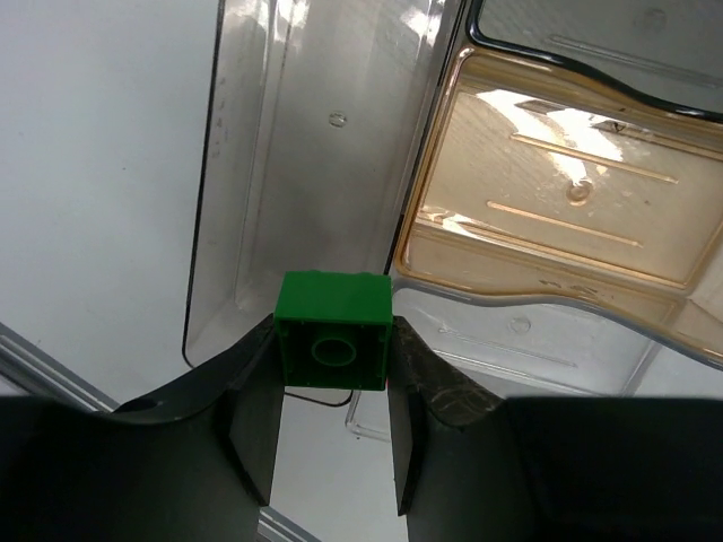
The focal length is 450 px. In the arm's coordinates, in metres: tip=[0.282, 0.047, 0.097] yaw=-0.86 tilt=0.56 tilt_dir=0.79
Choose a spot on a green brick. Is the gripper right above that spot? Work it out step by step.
Green brick: at (332, 316)
Spot straight below the gripper: (337, 325)
Gap right in the picture ≈ 0.001 m
Gap up in the picture ≈ 0.011 m
Picture right, in the arm's axes = (cos(yaw), sin(yaw)) = (cos(-0.86), sin(-0.86)) = (0.652, -0.758)
Picture up, in the arm's axes = (-sin(yaw), cos(yaw)) = (0.758, 0.652)
Move = gap right · picture right + gap up · picture up = 0.001 · (0.652, -0.758) + 0.011 · (0.758, 0.652) = (0.009, 0.006) m
Goal = tip + move = (0.282, 0.047) + (0.009, 0.006) = (0.291, 0.053) m
Length of the move = √(0.009² + 0.006²) = 0.011 m
Lined up (within 0.02 m)? 0.011 < 0.02, so yes
